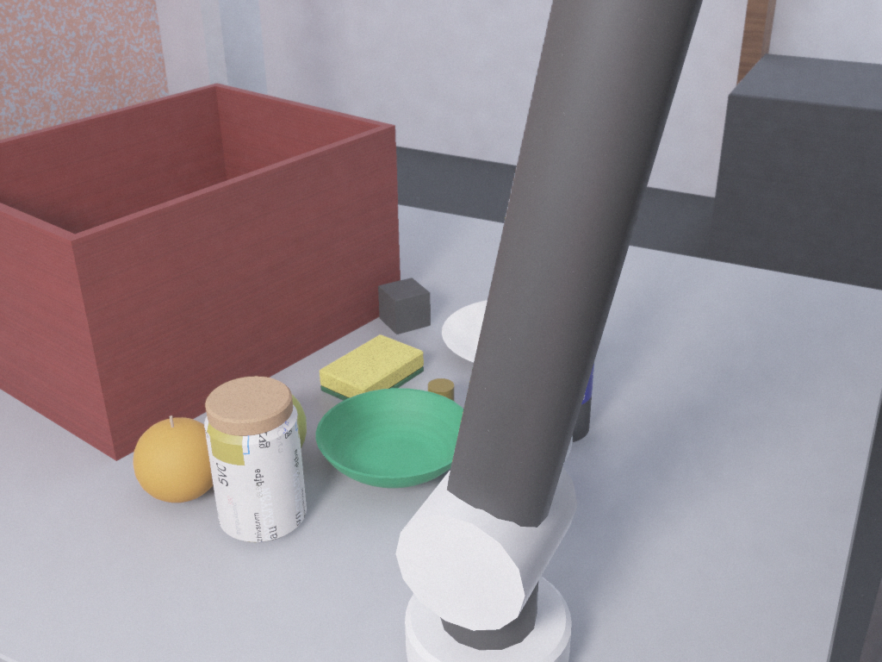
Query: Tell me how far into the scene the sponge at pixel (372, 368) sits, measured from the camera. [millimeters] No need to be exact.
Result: 996 millimetres
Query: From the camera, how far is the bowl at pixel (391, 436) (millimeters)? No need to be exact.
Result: 927 millimetres
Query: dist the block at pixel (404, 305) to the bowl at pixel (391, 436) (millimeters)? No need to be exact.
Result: 213 millimetres
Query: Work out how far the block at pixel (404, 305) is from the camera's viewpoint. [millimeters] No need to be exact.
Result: 1097 millimetres
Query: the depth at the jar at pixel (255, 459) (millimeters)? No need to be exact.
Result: 756 millimetres
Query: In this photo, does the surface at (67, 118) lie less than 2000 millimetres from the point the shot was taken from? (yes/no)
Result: no
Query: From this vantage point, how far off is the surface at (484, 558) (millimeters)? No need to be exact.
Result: 593 millimetres
